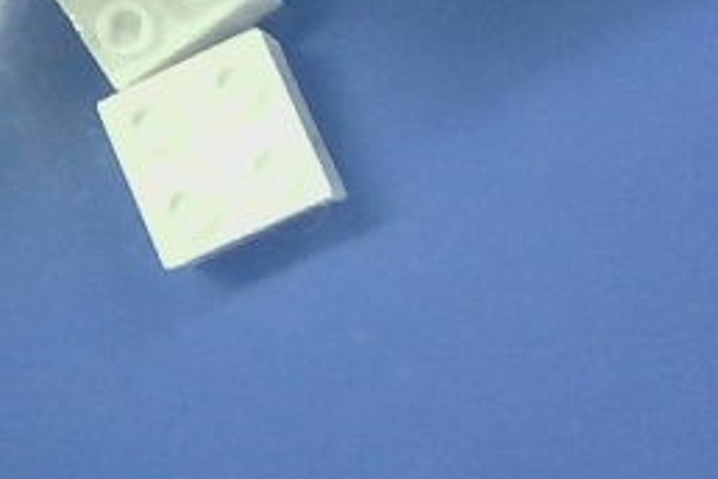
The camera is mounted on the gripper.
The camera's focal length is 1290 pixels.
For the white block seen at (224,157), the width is 0.032m.
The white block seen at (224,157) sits 0.218m from the camera.
